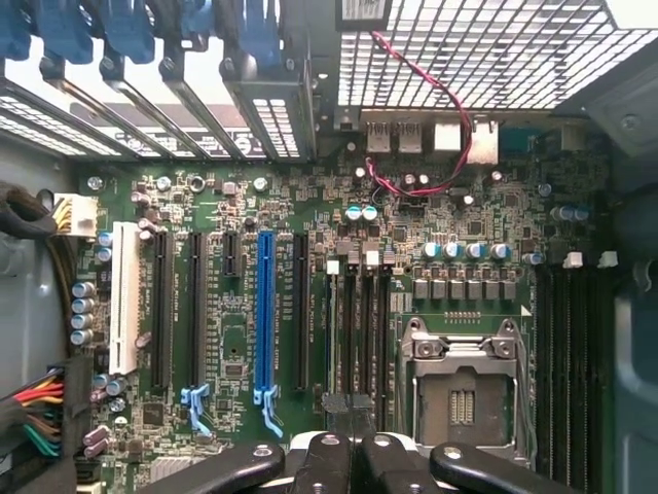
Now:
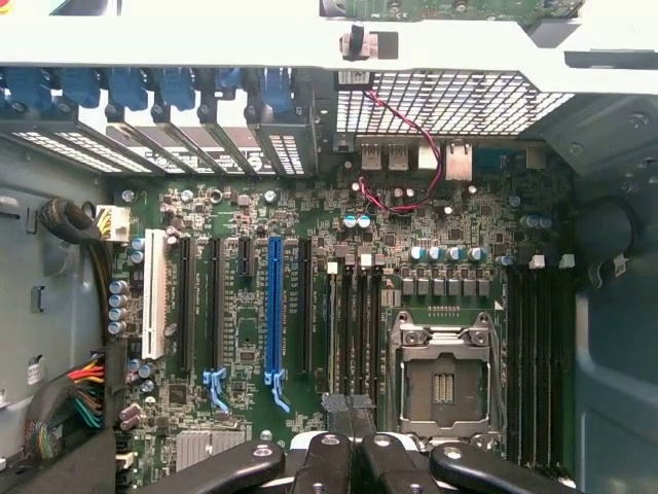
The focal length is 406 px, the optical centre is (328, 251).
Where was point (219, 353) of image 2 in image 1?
[201, 367]
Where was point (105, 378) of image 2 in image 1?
[64, 397]
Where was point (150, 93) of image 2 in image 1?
[97, 41]
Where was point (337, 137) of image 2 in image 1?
[339, 112]
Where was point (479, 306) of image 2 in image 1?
[503, 311]
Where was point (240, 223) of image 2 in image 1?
[225, 215]
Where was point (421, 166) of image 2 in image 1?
[437, 147]
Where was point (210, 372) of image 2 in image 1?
[189, 389]
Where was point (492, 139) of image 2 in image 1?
[523, 114]
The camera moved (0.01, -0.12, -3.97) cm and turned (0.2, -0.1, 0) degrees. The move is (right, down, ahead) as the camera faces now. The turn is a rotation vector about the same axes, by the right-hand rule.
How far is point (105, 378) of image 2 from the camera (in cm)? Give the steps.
Match in image 1: (64, 397)
Lens distortion: small
Without the rotation = (64, 397) rotated by (-0.2, 0.1, 0) degrees = (65, 398)
Shift in x = 65 - 105 = -40 px
Pixels from centre = 65 - 328 = -263 px
Depth = (focal length · move right - pixels from centre · move ahead) / shift = (406 · 0.01 - (-263) · (-3.97)) / (-40) = (4.06 - 1044.11) / (-40) = -1040.05 / (-40) = 26.0 cm
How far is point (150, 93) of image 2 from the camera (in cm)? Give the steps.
Match in image 1: (97, 41)
Lens distortion: small
Without the rotation = (97, 41) rotated by (-0.2, 0.1, 0) degrees = (98, 43)
Shift in x = 98 - 150 = -52 px
Pixels from centre = 98 - 328 = -230 px
Depth = (focal length · move right - pixels from centre · move ahead) / shift = (406 · 0.01 - (-230) · (-3.97)) / (-52) = (4.06 - 913.1) / (-52) = -909.04 / (-52) = 17.5 cm
